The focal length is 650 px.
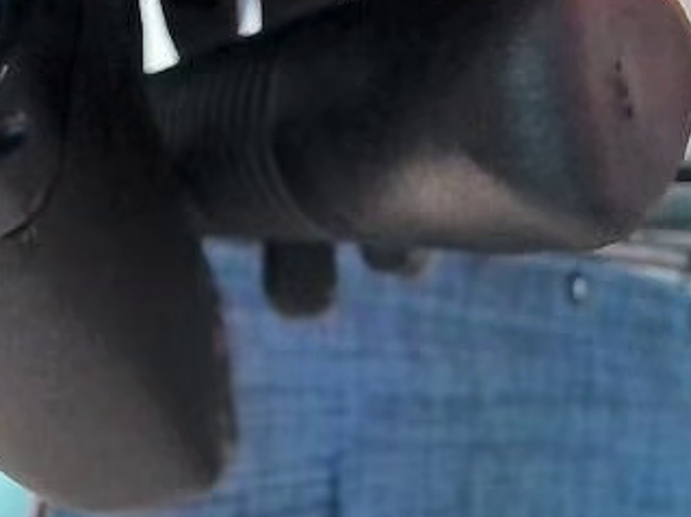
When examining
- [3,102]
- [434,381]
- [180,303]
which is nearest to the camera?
[3,102]

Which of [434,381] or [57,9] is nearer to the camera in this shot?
[57,9]

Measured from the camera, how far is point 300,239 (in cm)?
8.2

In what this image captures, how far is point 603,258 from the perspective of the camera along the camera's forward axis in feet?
1.211

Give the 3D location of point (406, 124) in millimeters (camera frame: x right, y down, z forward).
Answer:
(6, -14, 68)

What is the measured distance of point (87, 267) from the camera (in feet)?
0.197

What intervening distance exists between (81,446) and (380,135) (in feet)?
0.159

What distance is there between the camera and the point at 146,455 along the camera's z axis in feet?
0.255

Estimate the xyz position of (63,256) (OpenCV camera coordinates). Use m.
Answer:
(-0.026, 0.000, 0.057)

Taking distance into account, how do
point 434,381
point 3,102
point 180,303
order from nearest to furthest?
1. point 3,102
2. point 180,303
3. point 434,381

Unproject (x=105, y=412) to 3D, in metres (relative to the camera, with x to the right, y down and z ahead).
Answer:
(-0.027, 0.017, 0.071)

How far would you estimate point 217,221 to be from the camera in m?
0.082

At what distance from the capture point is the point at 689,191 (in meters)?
0.356

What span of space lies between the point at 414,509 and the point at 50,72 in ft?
0.879

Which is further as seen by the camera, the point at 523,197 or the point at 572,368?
the point at 572,368

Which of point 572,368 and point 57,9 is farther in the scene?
point 572,368

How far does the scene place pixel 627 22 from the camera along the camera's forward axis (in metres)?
0.067

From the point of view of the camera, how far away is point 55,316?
60 millimetres

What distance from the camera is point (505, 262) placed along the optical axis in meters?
0.323

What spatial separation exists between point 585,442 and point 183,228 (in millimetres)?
323

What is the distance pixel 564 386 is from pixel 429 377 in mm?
85

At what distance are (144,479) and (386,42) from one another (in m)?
0.059

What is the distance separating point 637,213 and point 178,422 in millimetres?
55
